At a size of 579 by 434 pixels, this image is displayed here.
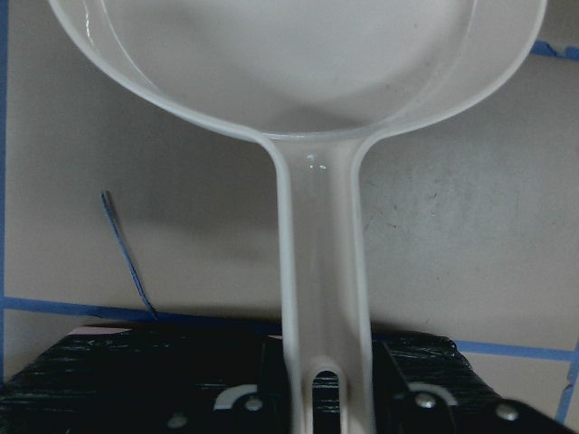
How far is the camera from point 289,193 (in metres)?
0.157

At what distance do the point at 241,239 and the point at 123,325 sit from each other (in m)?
0.113

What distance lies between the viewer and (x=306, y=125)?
0.722ft

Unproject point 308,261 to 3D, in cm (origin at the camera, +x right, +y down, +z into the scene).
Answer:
(0.6, 1.6, 15.7)

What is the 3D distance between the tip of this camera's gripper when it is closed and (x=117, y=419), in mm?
130

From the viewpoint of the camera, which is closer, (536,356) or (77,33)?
(77,33)

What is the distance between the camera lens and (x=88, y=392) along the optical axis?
237mm

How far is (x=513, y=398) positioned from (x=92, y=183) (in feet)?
1.253

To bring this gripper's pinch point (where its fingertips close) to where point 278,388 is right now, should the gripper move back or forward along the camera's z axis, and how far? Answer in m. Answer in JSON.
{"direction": "back", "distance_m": 0.035}

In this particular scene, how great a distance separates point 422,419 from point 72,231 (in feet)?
0.927

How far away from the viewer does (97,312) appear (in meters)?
0.319

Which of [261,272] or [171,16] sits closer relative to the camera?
[171,16]

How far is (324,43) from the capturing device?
22.7cm

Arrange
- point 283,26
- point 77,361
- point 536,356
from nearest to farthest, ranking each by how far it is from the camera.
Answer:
point 283,26 → point 77,361 → point 536,356

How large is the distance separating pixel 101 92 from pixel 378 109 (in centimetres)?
19.2

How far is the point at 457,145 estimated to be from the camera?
0.315 meters

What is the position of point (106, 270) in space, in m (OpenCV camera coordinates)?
(-0.139, 0.039, 0.313)

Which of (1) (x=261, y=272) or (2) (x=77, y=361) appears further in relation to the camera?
(1) (x=261, y=272)

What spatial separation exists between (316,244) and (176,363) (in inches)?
6.63

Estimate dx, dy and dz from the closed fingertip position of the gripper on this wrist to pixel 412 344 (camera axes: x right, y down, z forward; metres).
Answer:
(0.079, 0.039, 0.161)

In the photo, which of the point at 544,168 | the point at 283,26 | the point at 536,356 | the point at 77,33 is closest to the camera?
the point at 77,33

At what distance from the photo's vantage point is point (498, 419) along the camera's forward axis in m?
0.103

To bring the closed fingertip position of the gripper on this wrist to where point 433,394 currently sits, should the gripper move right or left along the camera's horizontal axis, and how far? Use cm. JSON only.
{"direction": "right", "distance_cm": 2.7}

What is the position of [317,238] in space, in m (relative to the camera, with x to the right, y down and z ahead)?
(0.010, 0.007, 0.160)

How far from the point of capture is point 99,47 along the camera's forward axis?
18.4cm

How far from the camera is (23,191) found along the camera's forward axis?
299 mm

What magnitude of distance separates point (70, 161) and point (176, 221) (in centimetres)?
8.5
